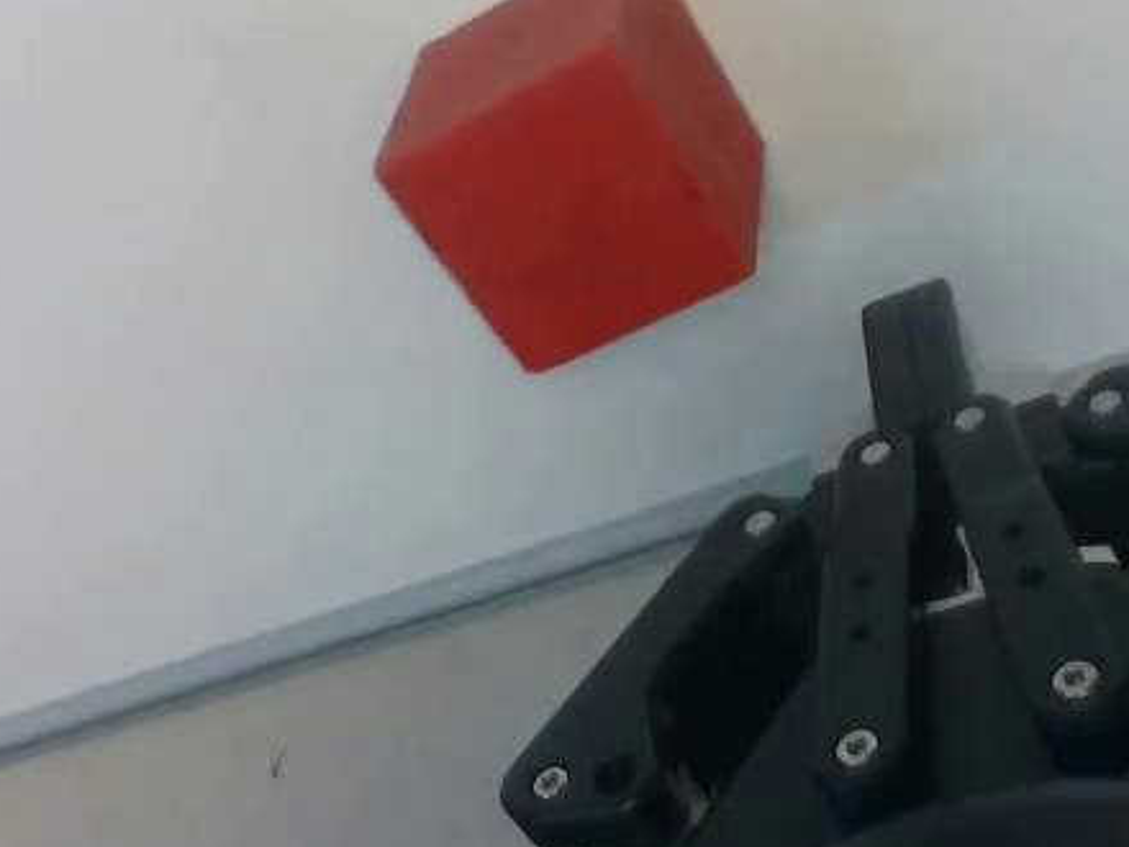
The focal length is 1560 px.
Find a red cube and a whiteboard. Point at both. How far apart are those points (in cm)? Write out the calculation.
Red cube: at (570, 155), depth: about 26.5 cm
Whiteboard: at (229, 437), depth: about 37.7 cm
Offset across the image: about 10.2 cm
Depth offset = 37.7 - 26.5 = 11.2 cm
Straight-line distance = sqrt(offset across the image^2 + depth offset^2) = sqrt(10.2^2 + 11.2^2) = 15.1 cm
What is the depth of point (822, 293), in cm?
34.1
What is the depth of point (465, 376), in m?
0.360
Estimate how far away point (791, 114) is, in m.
0.312
